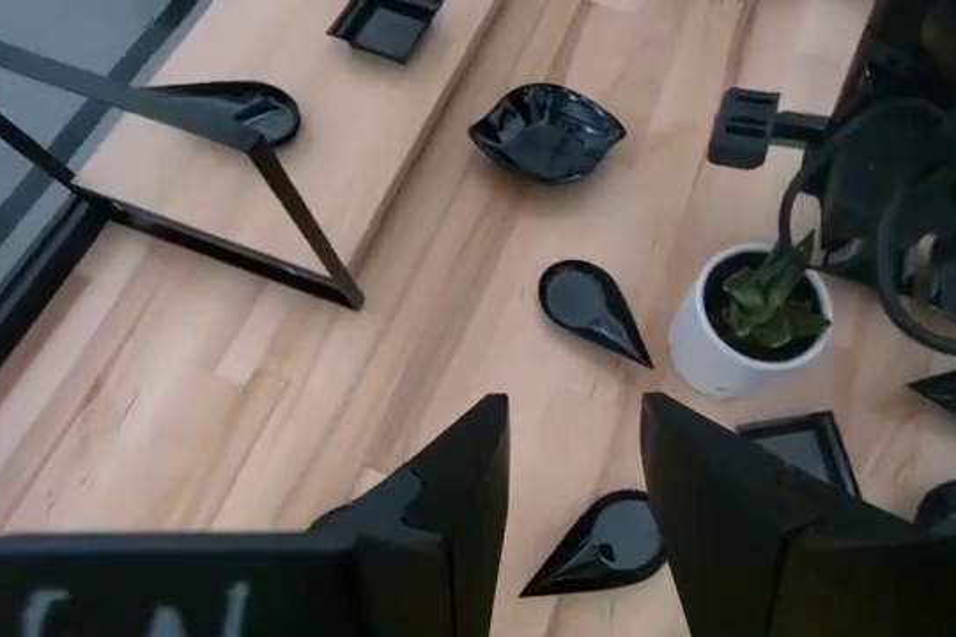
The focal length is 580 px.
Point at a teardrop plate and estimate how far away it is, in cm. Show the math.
Location: (597, 538)
Edge pixels: (584, 513), (594, 590)
Size in pixels = √((594 - 584)² + (590 - 513)²) = 78 px
Real size ≈ 4.1 cm
Depth = focal length × real size / size in pixels = 580 × 4.1 / 78 = 30.5 cm
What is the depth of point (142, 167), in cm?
37.2
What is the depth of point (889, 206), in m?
0.26
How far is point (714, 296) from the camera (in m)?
0.32
